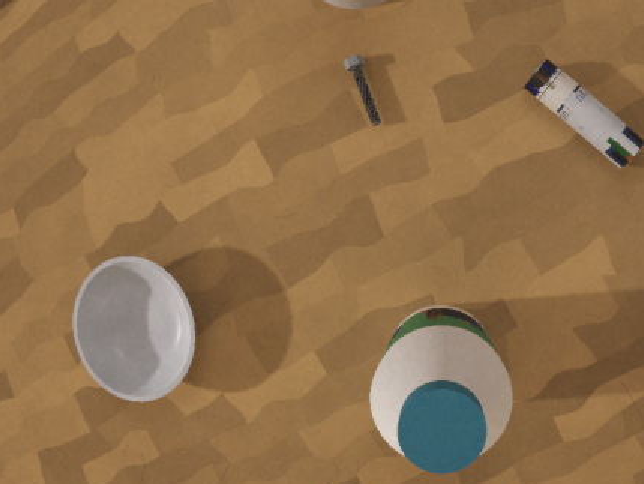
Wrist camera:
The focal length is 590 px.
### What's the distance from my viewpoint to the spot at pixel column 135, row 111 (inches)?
13.9 inches

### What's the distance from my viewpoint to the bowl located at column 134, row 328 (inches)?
13.7 inches

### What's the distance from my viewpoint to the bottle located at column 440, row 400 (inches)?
7.2 inches

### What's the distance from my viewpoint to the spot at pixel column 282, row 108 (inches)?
13.1 inches

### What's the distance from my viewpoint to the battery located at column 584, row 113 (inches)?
11.0 inches

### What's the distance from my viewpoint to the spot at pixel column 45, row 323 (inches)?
14.4 inches

